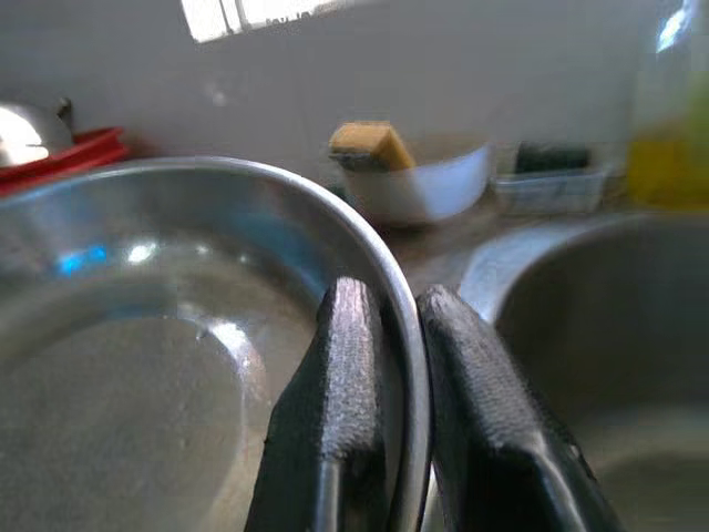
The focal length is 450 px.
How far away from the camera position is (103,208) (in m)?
0.166

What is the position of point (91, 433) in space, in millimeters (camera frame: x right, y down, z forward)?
(-78, 52, 133)

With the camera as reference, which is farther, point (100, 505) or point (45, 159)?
point (45, 159)

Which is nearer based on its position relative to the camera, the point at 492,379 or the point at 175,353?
the point at 492,379

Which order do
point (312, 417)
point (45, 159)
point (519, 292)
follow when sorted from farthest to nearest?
1. point (45, 159)
2. point (519, 292)
3. point (312, 417)

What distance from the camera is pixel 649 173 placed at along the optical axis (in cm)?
32.3

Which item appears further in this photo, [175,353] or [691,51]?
[691,51]

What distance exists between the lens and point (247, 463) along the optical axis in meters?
0.119

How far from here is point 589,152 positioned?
374 millimetres

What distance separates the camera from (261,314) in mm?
153

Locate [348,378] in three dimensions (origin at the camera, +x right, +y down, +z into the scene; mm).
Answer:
(-1, 17, 65)

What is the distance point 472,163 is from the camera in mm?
331

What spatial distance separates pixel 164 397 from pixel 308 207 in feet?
0.242

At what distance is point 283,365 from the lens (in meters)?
0.138

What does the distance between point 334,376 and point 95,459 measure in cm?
10.1

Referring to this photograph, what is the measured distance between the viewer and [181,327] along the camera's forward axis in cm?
15.8

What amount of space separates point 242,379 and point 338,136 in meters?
0.266

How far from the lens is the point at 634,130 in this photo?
0.344 metres

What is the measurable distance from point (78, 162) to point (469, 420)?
496mm

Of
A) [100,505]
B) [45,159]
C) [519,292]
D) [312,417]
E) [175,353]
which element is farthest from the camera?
[45,159]

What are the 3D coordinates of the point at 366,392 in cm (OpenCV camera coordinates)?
(0.2, 1.9, 6.3)

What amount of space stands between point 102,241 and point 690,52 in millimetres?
351

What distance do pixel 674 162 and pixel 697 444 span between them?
0.219 m
